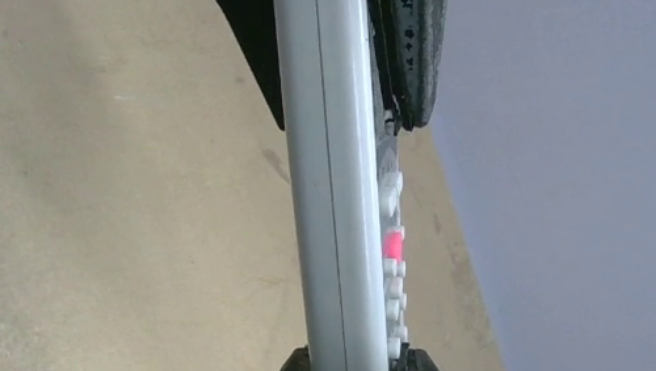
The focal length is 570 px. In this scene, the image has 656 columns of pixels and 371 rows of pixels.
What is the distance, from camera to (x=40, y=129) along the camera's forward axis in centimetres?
29.2

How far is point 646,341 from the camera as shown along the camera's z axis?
71.4 cm

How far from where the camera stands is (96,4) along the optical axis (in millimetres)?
339

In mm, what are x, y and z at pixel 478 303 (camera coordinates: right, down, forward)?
(206, 162, 758)

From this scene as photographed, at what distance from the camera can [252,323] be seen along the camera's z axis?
385 millimetres

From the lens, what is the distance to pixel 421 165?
2.239 ft

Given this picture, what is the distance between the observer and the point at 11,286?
26.2 cm

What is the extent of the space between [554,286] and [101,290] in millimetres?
629

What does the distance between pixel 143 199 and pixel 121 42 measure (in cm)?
9.3

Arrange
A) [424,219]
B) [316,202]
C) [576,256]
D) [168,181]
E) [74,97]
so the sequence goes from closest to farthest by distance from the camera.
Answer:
[316,202]
[74,97]
[168,181]
[424,219]
[576,256]

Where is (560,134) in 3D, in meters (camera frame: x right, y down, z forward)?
(0.287, -0.063, 0.689)

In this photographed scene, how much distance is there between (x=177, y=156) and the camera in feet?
1.194

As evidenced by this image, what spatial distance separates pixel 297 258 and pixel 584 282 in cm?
47.3

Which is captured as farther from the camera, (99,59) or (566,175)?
(566,175)

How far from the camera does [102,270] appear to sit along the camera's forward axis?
302mm

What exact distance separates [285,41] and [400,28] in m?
0.021

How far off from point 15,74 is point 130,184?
0.253ft

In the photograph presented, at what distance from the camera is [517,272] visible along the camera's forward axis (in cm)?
77.0

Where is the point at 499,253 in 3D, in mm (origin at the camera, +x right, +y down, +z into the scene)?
(239, 95, 774)

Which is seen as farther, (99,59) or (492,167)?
(492,167)

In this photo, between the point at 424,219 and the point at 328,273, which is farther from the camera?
the point at 424,219

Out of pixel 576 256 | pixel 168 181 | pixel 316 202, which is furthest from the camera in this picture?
pixel 576 256

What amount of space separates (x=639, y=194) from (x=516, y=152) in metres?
0.157
